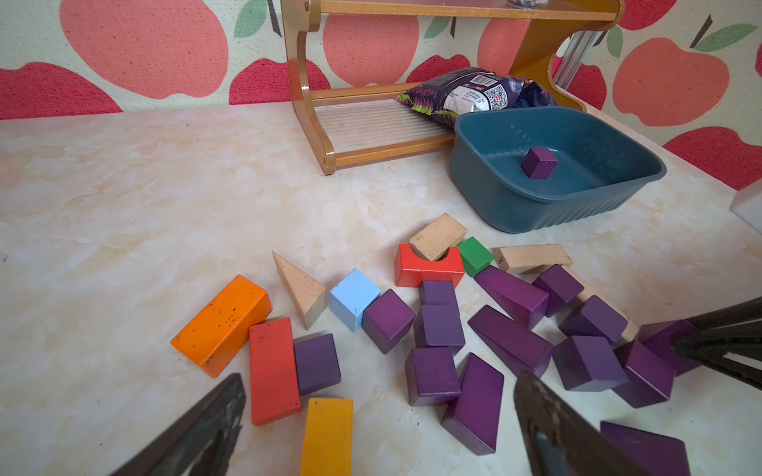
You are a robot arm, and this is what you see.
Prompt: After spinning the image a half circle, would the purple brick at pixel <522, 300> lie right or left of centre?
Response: left

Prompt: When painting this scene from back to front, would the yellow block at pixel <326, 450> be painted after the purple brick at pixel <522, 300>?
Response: yes

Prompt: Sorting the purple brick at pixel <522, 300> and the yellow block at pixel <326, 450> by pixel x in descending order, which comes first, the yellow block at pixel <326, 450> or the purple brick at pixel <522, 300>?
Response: the purple brick

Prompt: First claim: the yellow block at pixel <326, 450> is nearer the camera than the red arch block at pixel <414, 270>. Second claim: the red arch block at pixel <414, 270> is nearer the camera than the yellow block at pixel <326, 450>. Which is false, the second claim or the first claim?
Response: the second claim

